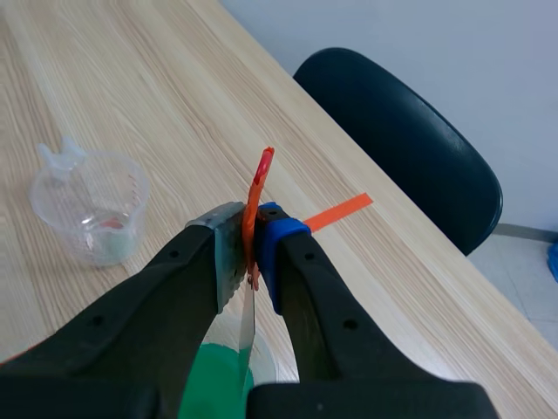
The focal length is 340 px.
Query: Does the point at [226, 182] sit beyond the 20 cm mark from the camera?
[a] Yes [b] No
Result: a
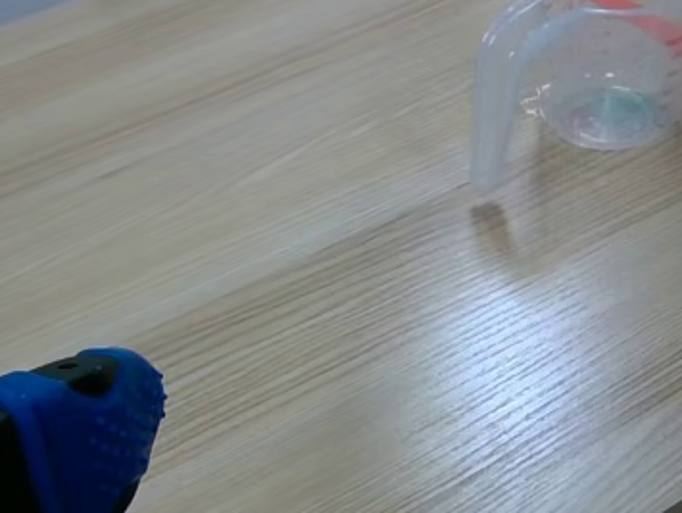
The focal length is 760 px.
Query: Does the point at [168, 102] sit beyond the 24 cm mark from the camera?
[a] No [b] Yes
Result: b
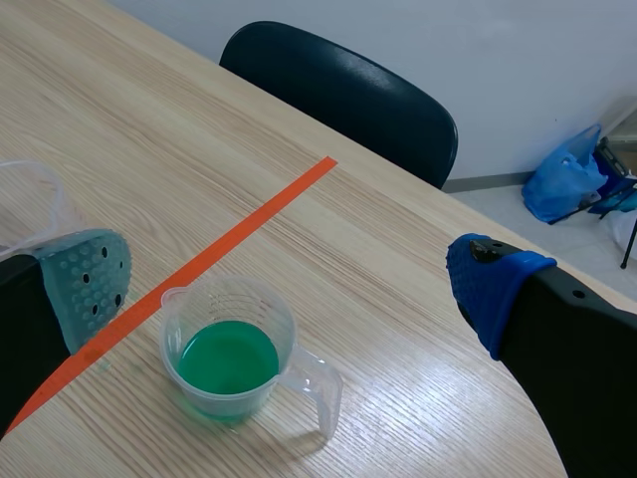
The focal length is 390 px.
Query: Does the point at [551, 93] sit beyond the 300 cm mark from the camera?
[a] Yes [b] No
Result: b
